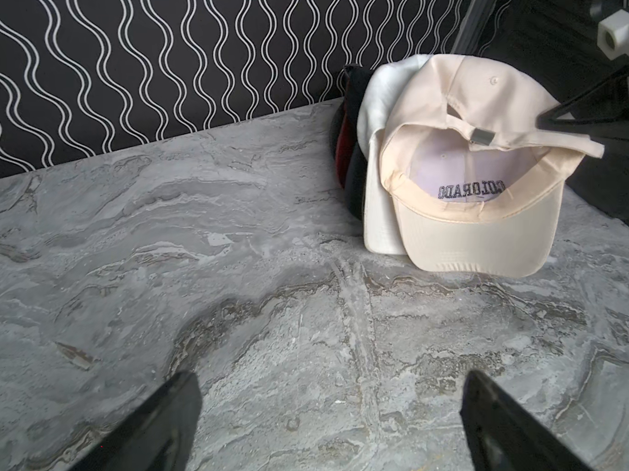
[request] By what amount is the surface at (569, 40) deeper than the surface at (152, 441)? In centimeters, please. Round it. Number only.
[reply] 37
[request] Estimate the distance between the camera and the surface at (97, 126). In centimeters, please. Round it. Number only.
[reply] 49
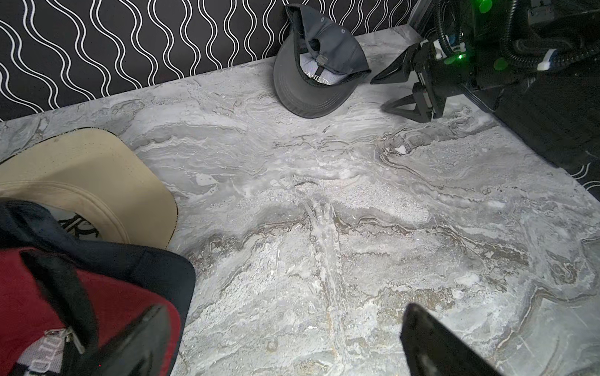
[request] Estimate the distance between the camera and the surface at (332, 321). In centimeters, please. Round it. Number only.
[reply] 33
